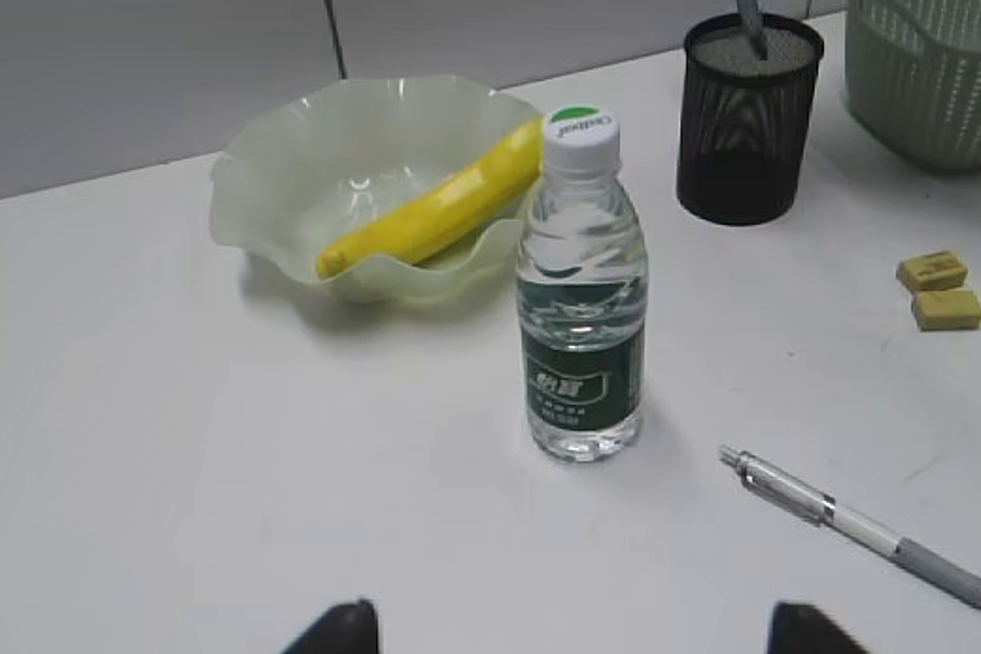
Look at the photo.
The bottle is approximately 55 millimeters in width.
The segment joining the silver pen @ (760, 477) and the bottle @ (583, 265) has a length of 141 millimeters.
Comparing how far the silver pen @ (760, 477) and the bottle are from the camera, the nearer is the bottle.
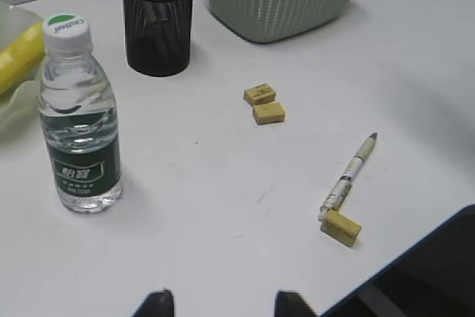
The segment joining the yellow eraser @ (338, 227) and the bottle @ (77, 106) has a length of 241 millimeters.
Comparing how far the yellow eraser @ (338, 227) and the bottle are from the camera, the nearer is the bottle.
